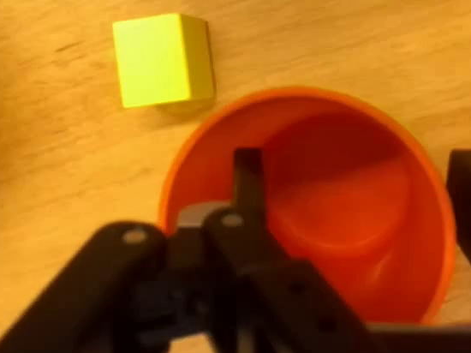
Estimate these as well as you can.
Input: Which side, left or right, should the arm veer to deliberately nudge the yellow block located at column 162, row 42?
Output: left
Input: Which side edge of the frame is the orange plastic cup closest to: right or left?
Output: right
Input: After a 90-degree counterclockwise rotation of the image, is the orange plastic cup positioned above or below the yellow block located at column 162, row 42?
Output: above
